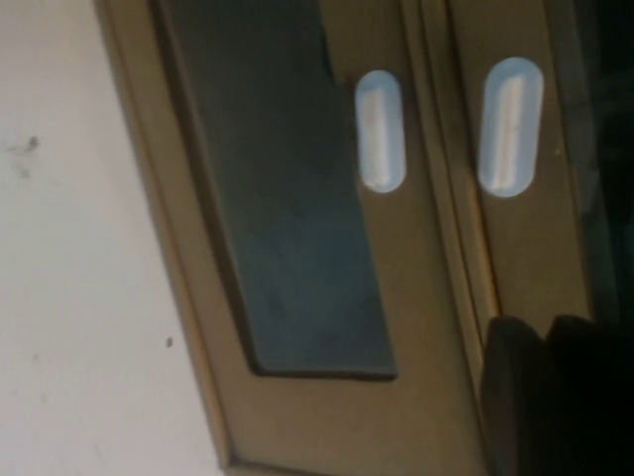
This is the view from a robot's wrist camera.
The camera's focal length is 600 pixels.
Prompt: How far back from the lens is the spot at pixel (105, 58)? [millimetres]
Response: 272 millimetres

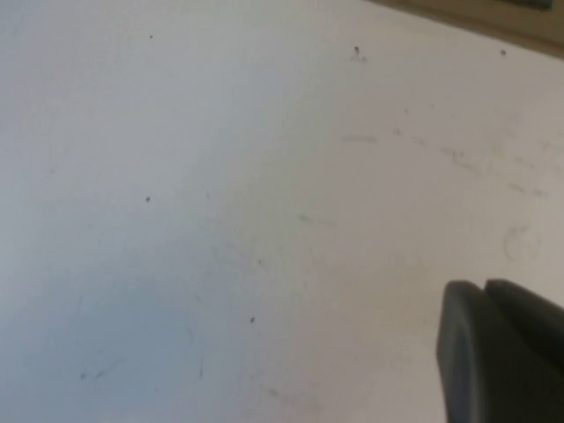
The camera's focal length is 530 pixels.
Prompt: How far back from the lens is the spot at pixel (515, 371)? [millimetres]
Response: 47 millimetres

